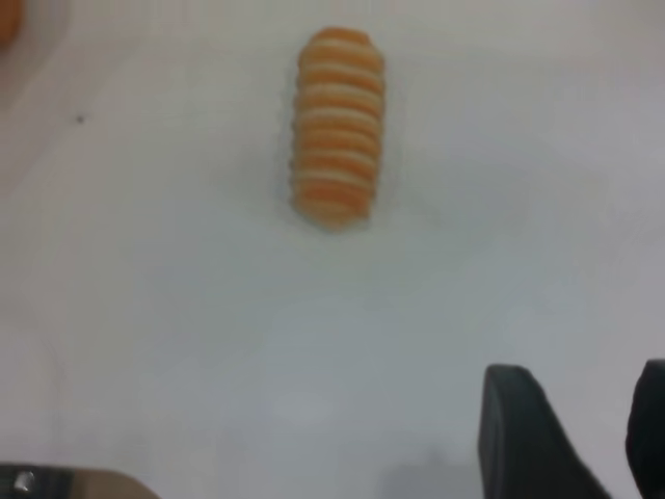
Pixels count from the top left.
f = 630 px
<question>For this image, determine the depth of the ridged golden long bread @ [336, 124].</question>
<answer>The camera is 16.7 inches from the ridged golden long bread @ [336, 124].</answer>
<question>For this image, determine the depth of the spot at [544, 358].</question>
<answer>The camera is 16.5 inches from the spot at [544, 358].</answer>
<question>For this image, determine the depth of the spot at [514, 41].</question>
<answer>The camera is 19.4 inches from the spot at [514, 41].</answer>
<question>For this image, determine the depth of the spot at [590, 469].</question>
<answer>The camera is 15.6 inches from the spot at [590, 469].</answer>
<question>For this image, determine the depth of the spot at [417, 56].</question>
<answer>The camera is 19.2 inches from the spot at [417, 56].</answer>
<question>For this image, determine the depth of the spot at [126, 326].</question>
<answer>The camera is 16.9 inches from the spot at [126, 326].</answer>
